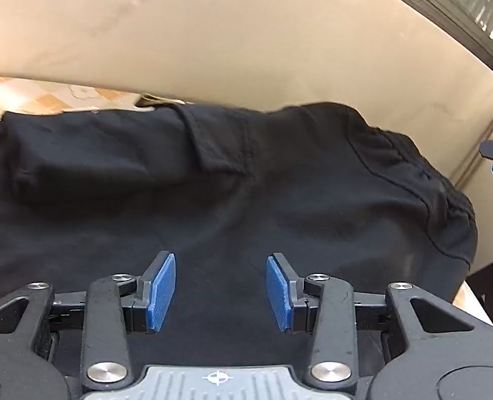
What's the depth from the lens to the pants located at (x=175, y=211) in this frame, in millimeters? around 306mm
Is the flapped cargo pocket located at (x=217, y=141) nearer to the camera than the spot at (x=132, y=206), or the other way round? the spot at (x=132, y=206)
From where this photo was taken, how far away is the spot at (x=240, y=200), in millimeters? around 339mm
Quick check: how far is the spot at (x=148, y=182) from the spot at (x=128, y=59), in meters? around 0.261m
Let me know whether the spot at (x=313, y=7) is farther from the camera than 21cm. yes
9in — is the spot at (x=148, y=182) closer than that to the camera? no
